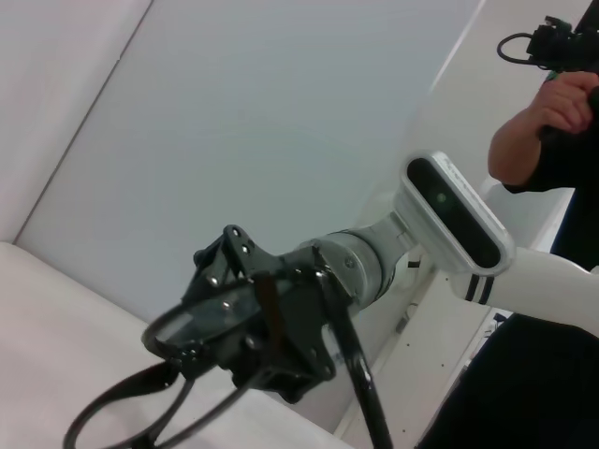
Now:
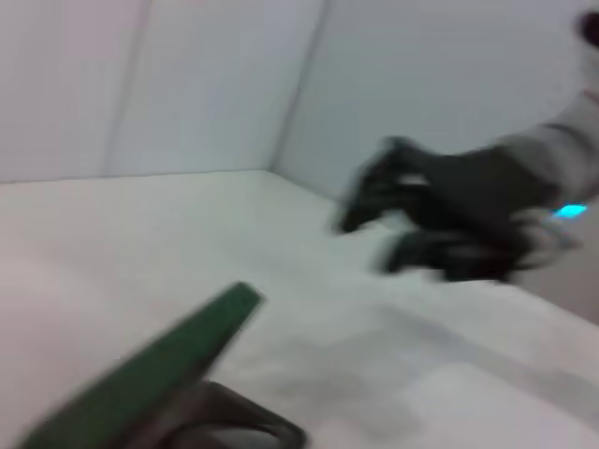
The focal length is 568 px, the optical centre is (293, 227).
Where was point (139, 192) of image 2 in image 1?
out of view
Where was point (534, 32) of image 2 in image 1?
[322, 147]
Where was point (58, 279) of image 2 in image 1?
out of view
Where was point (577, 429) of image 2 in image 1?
out of view
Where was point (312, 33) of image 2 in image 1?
[95, 99]
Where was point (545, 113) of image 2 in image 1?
[325, 226]
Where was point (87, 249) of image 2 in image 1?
out of view
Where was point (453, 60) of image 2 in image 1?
[244, 159]
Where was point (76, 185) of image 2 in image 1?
out of view
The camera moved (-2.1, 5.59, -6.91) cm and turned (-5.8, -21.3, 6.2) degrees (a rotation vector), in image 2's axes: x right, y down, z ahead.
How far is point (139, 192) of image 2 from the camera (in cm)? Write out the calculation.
Same point in image 1: out of view, so can't triangulate
Depth ≈ 61.7 cm
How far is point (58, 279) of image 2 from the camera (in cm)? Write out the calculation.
Same point in image 1: out of view, so can't triangulate
Depth ≈ 39.4 cm
